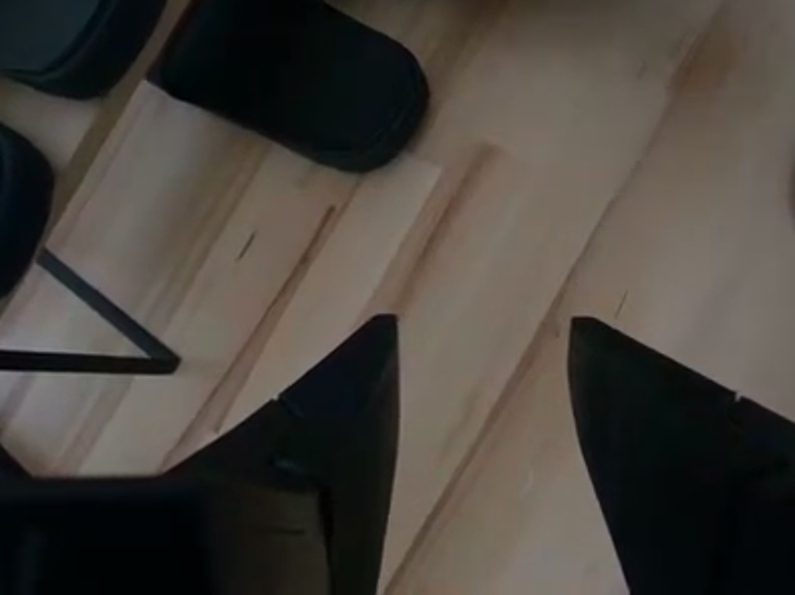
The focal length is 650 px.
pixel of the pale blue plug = no pale blue plug visible
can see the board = YES
